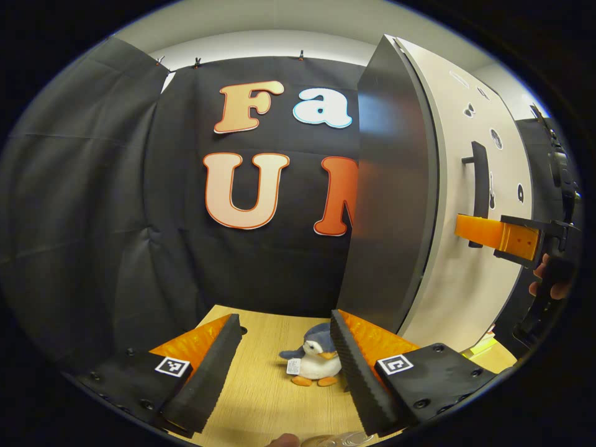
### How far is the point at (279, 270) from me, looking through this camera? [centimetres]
73.8 centimetres or so.

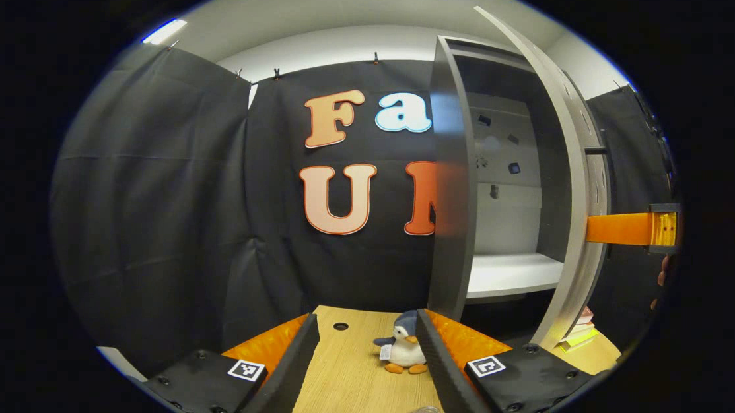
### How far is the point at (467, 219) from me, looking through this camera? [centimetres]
31.9 centimetres or so.

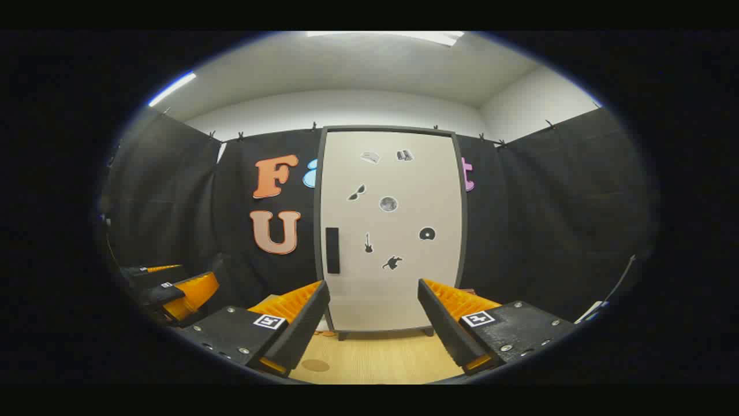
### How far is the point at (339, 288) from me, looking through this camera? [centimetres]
45.1 centimetres or so.

